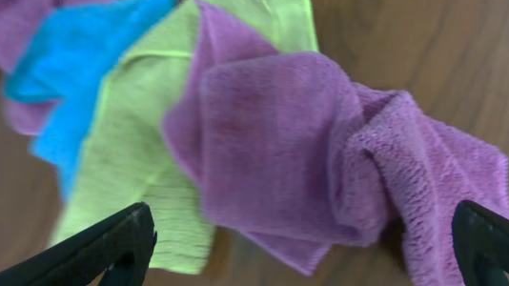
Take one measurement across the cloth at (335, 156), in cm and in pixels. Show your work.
Real size ≈ 12.7 cm
Endpoints: (289, 262), (366, 87)
Apparent size = √((366 − 289)² + (262 − 87)²) = 191 px
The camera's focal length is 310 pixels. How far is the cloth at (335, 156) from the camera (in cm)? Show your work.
Depth = focal length × real size ÷ apparent size = 310 × 12.7 ÷ 191 = 20.6 cm
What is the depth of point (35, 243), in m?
0.262
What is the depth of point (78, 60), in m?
0.270
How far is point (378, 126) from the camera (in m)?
0.159
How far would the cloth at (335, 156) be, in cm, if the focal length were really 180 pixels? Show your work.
Depth = focal length × real size ÷ apparent size = 180 × 12.7 ÷ 191 = 12.0 cm
